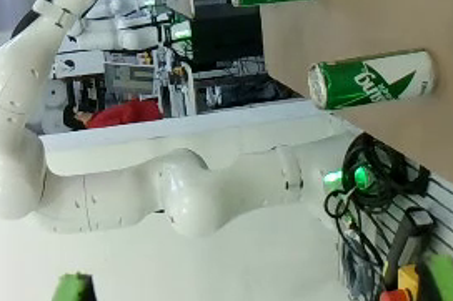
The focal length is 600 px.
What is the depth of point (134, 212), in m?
1.105
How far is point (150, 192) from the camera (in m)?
1.110
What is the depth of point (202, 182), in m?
1.073
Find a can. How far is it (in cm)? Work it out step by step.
Position in the image: (398, 75)
Opposite edges: (368, 59), (374, 102)
Size in pixels = √((374 - 368)² + (102 - 59)²) = 43 px
Actual size ≈ 4.6 cm
Distance = focal length · actual size / size in pixels = 600 · 4.6 / 43 = 64.2 cm
